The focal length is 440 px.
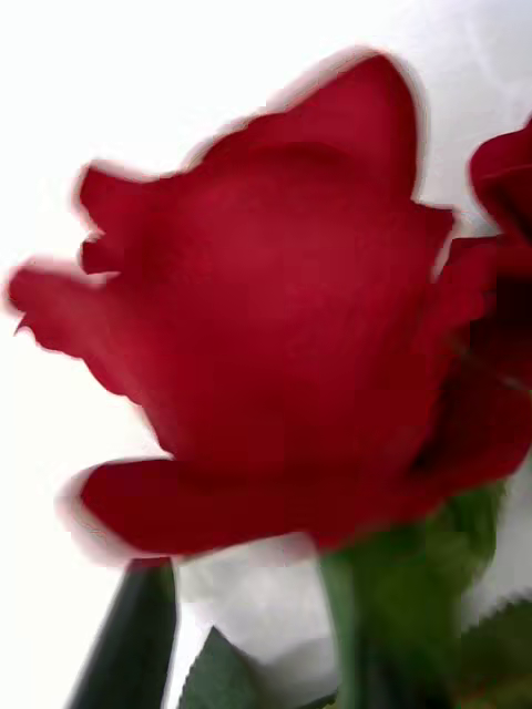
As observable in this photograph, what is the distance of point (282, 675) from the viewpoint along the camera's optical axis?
120 mm

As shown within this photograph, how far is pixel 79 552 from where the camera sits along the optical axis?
128 millimetres

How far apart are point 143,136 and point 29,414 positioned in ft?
0.29

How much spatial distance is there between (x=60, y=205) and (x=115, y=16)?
0.06m

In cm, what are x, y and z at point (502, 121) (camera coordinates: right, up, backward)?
(6.3, 6.1, -11.3)

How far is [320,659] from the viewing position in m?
0.12

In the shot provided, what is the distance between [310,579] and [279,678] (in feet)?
0.10

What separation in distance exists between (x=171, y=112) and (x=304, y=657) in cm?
15.9

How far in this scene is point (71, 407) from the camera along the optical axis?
0.13m

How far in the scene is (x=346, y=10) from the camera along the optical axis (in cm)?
11.8

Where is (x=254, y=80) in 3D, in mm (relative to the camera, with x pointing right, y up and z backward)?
(-3, 78, -122)

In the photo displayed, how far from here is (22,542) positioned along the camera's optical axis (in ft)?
0.43

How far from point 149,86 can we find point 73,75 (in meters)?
0.02

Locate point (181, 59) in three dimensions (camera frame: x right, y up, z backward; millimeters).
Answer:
(-24, 86, -125)

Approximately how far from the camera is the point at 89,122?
0.13m

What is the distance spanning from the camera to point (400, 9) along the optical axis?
0.12 meters

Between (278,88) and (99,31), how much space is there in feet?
0.19

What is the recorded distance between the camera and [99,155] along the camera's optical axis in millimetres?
128
